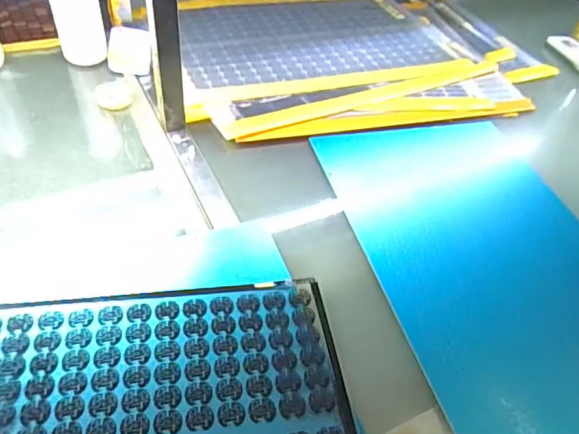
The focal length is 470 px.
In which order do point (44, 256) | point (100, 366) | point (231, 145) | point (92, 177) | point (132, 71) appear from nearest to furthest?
point (100, 366) → point (44, 256) → point (92, 177) → point (231, 145) → point (132, 71)

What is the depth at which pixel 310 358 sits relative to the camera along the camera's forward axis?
0.440 metres

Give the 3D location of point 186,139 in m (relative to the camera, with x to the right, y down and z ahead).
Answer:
(-0.140, -0.105, 0.637)

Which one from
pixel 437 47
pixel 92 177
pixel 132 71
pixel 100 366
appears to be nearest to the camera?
pixel 100 366

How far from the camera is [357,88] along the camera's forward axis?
2.472ft

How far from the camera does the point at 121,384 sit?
16.01 inches

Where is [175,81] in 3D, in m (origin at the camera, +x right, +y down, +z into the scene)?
(-0.142, -0.169, 0.589)

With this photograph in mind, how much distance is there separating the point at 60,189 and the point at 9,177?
0.067 metres

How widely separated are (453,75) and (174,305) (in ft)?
2.006

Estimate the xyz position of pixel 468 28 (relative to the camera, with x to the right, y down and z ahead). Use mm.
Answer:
(348, -365, 929)

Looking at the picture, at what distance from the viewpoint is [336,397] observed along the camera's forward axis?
41.5cm

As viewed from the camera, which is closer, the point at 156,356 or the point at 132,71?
the point at 156,356

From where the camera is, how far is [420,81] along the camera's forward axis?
2.564ft

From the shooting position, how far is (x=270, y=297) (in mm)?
483

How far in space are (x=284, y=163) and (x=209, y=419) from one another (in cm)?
35.4

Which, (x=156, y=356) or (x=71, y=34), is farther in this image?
(x=71, y=34)

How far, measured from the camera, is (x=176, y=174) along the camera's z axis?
0.593 m

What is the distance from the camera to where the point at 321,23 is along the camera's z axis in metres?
0.891

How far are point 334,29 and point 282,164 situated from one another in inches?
14.87

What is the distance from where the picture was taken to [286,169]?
2.075 ft

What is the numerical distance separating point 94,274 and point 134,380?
136mm

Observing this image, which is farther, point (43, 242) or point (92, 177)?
point (92, 177)

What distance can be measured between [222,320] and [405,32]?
68.5cm
